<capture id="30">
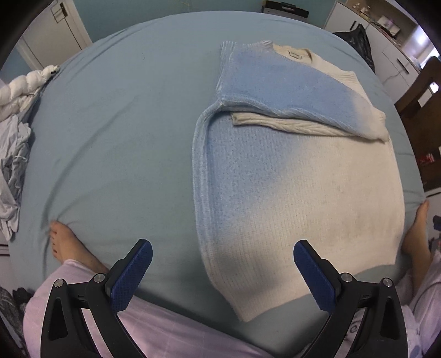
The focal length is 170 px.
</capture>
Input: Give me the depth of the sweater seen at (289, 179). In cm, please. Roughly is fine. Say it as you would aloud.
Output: Twenty-eight centimetres.
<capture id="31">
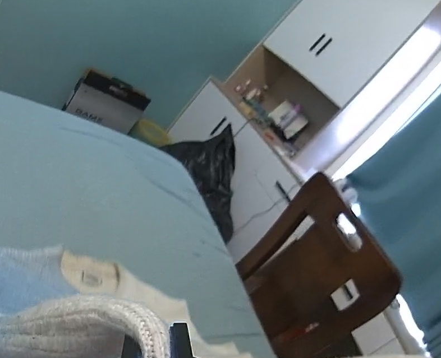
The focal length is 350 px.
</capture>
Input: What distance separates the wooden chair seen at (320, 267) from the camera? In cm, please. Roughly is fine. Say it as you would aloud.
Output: Ninety-seven centimetres.
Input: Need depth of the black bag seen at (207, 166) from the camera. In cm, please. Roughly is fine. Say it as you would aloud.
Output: One hundred eighty-three centimetres.
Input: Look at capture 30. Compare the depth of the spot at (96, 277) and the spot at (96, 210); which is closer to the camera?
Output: The spot at (96, 277).
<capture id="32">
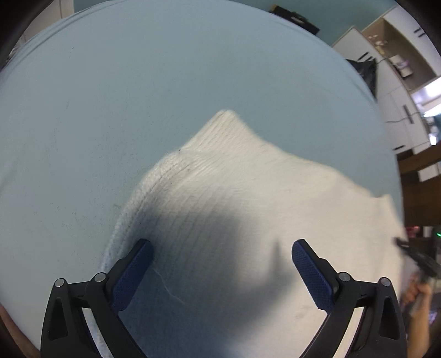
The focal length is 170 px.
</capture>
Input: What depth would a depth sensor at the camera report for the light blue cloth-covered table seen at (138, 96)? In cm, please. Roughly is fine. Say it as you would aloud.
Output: Fourteen centimetres.
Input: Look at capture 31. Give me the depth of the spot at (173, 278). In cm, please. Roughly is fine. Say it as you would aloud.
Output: Eighty-five centimetres.
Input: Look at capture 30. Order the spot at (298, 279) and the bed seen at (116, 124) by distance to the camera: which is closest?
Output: The spot at (298, 279).
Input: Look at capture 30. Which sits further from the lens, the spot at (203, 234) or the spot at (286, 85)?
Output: The spot at (286, 85).
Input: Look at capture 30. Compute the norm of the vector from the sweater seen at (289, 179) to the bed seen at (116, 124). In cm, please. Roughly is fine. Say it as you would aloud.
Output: Thirty-six centimetres.
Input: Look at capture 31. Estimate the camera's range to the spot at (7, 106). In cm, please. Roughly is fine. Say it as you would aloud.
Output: Eighty-seven centimetres.
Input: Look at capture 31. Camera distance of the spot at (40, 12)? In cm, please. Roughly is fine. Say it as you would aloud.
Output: One hundred fifty centimetres.
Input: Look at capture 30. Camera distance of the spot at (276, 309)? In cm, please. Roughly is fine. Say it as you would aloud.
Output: Twenty-three centimetres.
